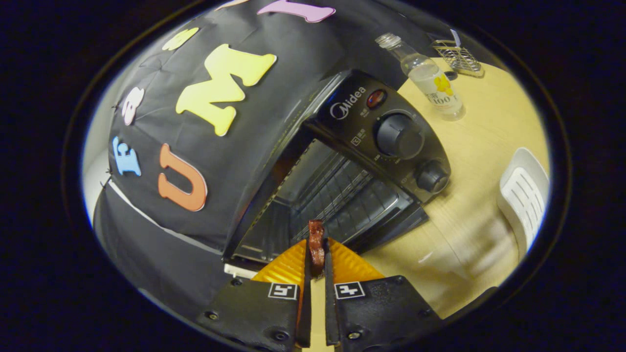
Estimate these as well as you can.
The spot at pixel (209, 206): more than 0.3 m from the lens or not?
Yes.
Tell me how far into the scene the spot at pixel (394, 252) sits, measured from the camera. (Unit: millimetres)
About 172 mm.
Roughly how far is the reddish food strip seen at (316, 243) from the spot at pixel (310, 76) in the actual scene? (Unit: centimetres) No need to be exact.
About 47 cm.
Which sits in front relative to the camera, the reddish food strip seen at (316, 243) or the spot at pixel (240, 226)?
The reddish food strip seen at (316, 243).
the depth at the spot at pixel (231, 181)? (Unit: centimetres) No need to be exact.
About 52 cm.
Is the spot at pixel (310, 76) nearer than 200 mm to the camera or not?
No.
